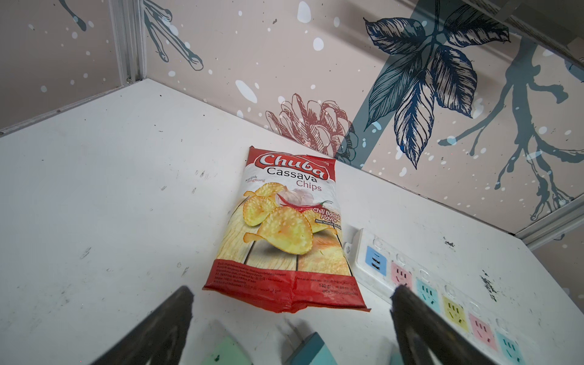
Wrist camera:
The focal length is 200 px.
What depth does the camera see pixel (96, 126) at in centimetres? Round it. 33 centimetres
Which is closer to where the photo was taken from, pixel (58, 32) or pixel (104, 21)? Pixel (58, 32)
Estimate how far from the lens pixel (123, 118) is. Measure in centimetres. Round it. 37 centimetres
